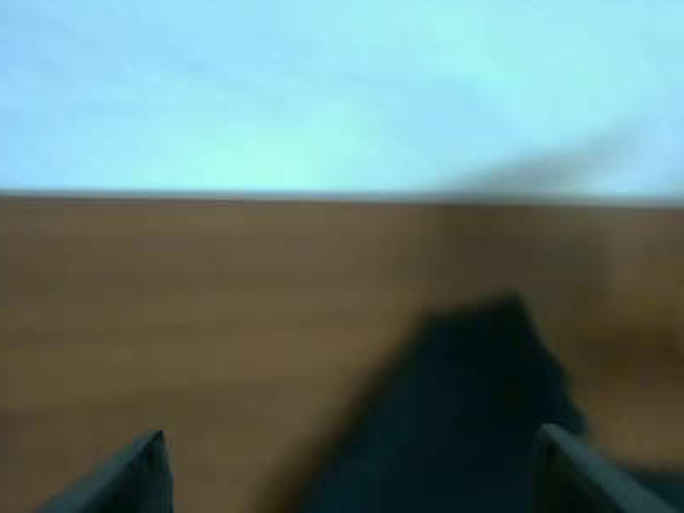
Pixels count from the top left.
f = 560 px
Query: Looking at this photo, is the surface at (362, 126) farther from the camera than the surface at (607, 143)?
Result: no
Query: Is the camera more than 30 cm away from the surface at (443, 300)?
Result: yes
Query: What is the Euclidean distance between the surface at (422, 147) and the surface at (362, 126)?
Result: 6.3 cm
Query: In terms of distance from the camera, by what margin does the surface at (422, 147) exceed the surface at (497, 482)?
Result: 7.2 cm
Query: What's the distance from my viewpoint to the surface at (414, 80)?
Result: 38.7 cm
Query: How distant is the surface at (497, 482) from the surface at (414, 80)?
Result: 28.4 cm
